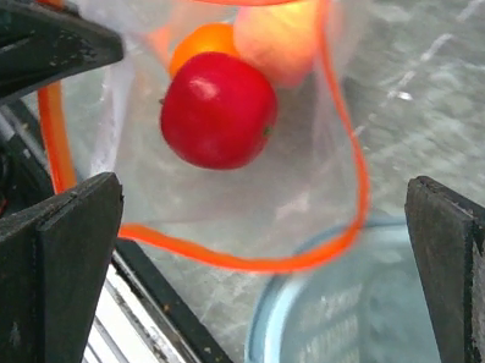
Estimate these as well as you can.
Given the gripper's current pointing direction, how far ahead of the fingertips is the teal basket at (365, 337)?
2.3 cm
Which way should the end effector shift to line up with the teal basket, left or right?
Right
